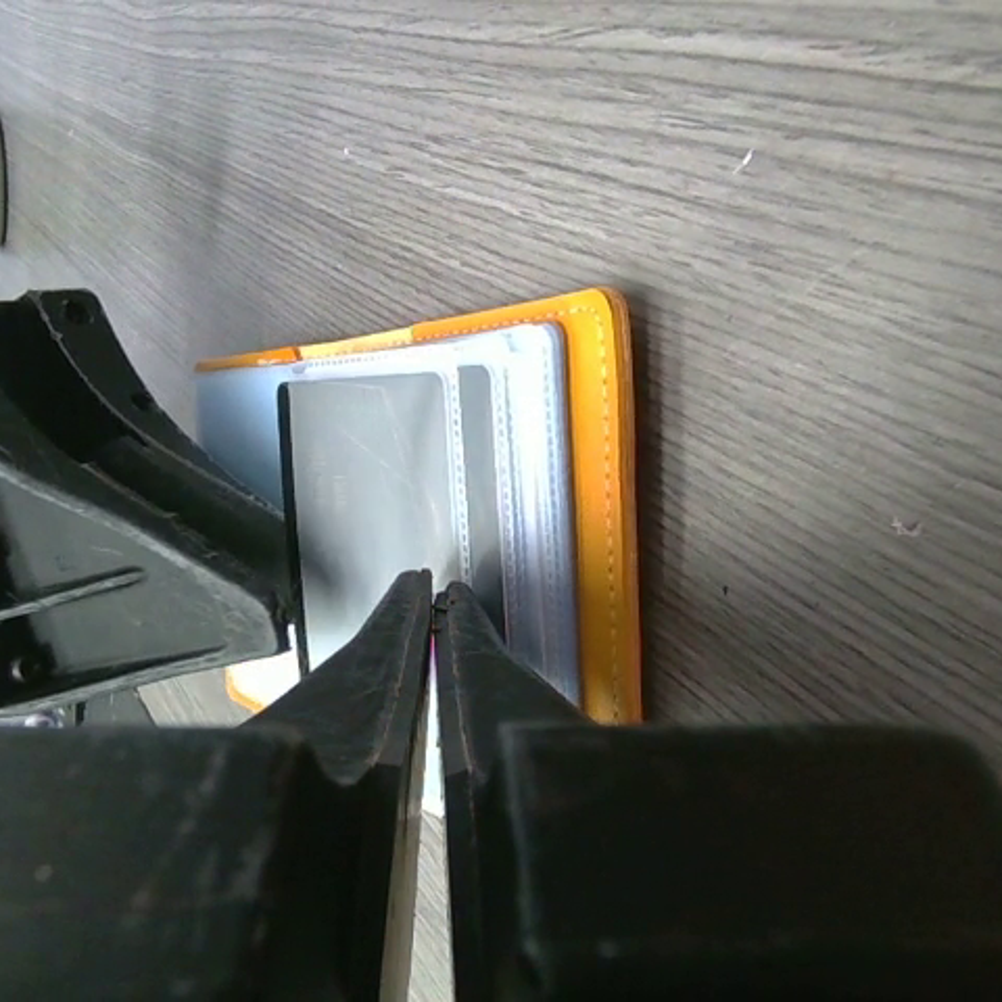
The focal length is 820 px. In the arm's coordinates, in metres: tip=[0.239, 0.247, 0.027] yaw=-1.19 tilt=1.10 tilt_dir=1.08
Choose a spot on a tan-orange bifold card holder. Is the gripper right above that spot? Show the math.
Tan-orange bifold card holder: at (593, 314)
Where the gripper would land: (434, 598)
Gap right in the picture ≈ 0.029 m
Gap up in the picture ≈ 0.049 m
Picture right, in the arm's axes = (cos(yaw), sin(yaw)) = (cos(-1.19), sin(-1.19)) = (0.372, -0.928)
Picture up, in the arm's axes = (-sin(yaw), cos(yaw)) = (0.928, 0.372)
Move = gap right × picture right + gap up × picture up = 0.029 × (0.372, -0.928) + 0.049 × (0.928, 0.372) = (0.056, -0.009) m
Target = tip + move = (0.239, 0.247) + (0.056, -0.009) = (0.295, 0.238) m
Length of the move = √(0.056² + (-0.009)²) = 0.057 m
Lined up (within 0.02 m)? 0.057 ≥ 0.02, so no
